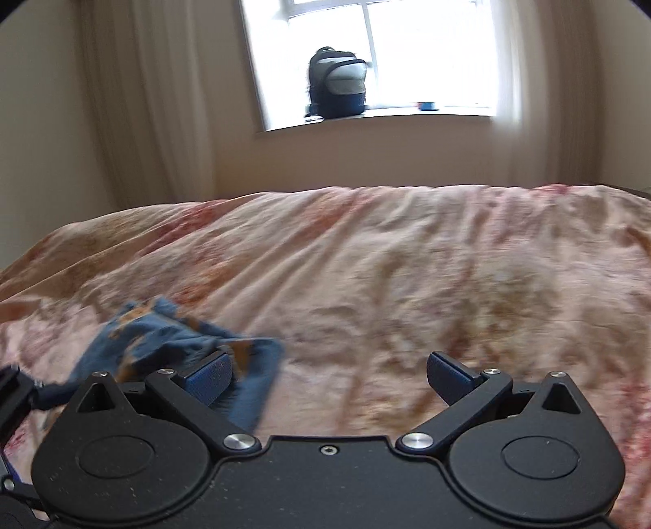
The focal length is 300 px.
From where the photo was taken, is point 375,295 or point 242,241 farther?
point 242,241

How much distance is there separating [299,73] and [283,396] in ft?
6.431

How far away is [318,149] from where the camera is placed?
1.592m

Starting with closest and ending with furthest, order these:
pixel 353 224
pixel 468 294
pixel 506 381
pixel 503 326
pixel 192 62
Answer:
1. pixel 506 381
2. pixel 503 326
3. pixel 468 294
4. pixel 353 224
5. pixel 192 62

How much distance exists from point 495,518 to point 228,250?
1.363ft

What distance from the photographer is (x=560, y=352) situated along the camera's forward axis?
201 mm

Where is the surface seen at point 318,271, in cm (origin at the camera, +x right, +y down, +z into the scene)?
(-1.3, -1.1, 34.9)

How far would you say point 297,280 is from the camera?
34.1 cm

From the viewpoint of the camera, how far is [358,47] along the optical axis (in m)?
1.730

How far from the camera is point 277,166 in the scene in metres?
1.689

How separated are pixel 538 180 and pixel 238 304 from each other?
154.3cm

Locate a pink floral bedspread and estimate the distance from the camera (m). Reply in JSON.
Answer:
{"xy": [407, 264], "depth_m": 0.330}

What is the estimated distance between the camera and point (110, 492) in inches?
1.30

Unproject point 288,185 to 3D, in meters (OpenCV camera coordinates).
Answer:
(-0.241, -0.559, 1.733)

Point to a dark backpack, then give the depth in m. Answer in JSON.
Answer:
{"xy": [335, 81], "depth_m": 1.422}

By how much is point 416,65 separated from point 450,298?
6.583ft

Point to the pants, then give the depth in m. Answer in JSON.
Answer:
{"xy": [171, 342], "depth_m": 0.246}

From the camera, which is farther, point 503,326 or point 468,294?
point 468,294

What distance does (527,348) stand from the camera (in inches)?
8.63

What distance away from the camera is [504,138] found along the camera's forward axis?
48.96 inches
